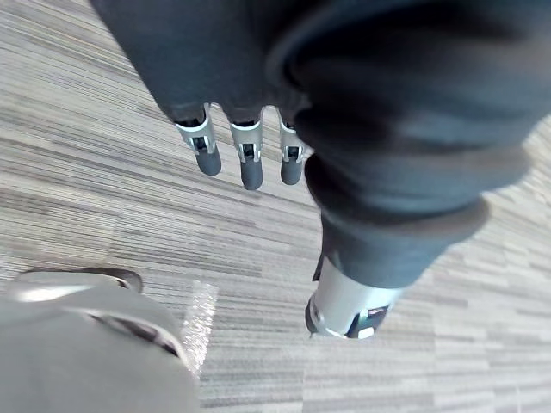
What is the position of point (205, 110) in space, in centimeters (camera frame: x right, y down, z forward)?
(-3.8, -5.3, 12.6)

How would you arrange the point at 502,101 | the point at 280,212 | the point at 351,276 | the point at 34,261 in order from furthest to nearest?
1. the point at 280,212
2. the point at 34,261
3. the point at 351,276
4. the point at 502,101

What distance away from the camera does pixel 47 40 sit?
49.3cm

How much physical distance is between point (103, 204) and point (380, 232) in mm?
569

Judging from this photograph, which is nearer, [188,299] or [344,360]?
[188,299]

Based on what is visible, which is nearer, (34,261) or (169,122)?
(34,261)

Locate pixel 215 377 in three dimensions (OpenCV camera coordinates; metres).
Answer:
(-0.138, 0.328, 0.533)

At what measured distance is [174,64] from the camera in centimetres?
6.3

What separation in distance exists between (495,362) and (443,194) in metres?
1.326

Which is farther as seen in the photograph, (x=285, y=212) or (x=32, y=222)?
(x=285, y=212)

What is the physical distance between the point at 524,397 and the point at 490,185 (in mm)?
1537

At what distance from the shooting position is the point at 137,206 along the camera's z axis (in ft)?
1.703

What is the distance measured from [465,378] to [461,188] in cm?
115.2

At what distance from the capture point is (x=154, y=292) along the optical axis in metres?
0.508

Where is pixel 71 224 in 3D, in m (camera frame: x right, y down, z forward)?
(-0.382, 0.013, 0.467)

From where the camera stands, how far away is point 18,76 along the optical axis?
46.3 centimetres

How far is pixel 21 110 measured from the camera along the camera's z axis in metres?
0.460

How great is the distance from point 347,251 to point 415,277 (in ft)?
0.070

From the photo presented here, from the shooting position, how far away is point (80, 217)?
1.556 ft

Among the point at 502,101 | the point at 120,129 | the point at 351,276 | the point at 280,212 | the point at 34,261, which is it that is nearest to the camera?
the point at 502,101

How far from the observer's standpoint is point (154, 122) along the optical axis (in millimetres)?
560

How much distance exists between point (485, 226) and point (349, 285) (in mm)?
1317

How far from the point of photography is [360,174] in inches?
2.04
